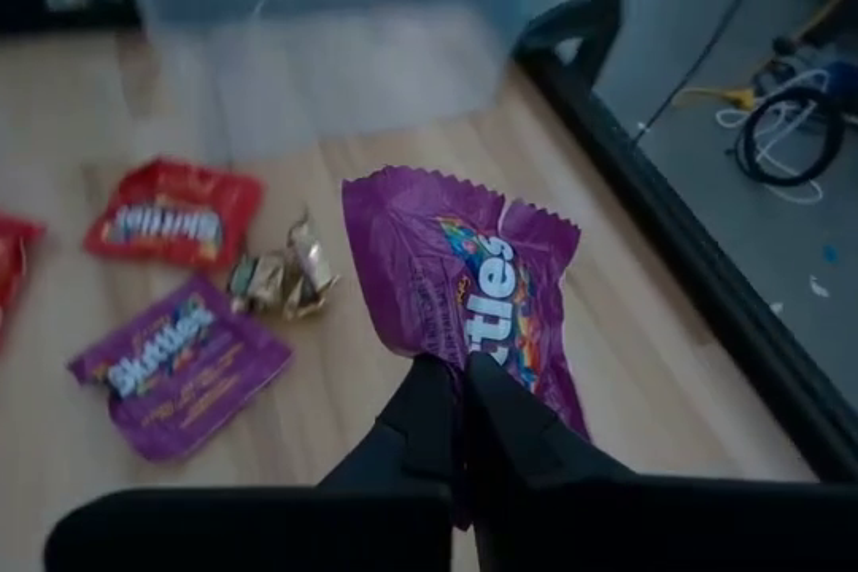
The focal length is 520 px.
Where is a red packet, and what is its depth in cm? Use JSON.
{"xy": [181, 208], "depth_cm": 28.7}
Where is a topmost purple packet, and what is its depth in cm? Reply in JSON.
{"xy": [459, 259], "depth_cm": 11.7}
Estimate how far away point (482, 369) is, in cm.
9.6
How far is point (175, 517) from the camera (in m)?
0.037
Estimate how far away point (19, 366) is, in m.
0.241
